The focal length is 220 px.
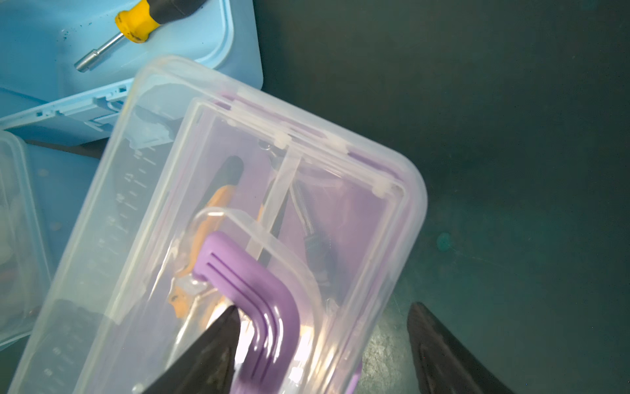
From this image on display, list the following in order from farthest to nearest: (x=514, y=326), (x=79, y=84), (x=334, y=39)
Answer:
(x=79, y=84)
(x=334, y=39)
(x=514, y=326)

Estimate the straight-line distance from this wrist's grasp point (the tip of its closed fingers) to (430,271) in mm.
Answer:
142

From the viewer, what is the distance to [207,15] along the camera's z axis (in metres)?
0.248

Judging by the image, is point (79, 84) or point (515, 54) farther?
point (79, 84)

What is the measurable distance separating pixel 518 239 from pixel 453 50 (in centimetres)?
16.5

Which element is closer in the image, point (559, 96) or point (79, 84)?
point (559, 96)

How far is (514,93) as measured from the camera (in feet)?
0.627

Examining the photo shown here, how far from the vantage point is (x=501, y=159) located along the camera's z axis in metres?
0.190

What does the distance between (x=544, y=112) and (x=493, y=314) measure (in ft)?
0.541

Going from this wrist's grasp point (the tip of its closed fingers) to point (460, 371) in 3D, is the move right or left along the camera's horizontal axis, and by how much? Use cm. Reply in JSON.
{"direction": "right", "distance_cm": 4.0}

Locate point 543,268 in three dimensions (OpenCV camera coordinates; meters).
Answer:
(0.187, 0.056, 0.181)

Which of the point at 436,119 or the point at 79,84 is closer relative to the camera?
the point at 436,119

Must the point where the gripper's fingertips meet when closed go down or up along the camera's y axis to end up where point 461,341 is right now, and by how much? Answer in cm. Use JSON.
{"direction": "down", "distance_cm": 6.6}

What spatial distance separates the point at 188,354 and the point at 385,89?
22.5 cm

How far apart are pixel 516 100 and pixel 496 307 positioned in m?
0.166

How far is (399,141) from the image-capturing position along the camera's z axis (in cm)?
20.5

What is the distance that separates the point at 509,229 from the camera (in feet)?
0.612

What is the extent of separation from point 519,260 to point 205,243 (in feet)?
0.779

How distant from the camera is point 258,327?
0.089 meters

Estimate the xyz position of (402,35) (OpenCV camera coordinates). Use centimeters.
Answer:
(8.2, -14.2, 21.1)

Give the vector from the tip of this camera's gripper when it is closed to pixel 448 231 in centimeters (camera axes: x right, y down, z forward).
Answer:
(11.6, -2.0, 9.9)

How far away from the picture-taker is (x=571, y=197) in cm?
18.0

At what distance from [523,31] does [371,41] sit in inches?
5.11

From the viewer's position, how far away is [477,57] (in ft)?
0.649

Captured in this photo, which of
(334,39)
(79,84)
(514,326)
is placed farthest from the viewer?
(79,84)

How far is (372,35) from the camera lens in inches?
8.49

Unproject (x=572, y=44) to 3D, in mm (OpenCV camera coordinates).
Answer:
(217, -119, 186)
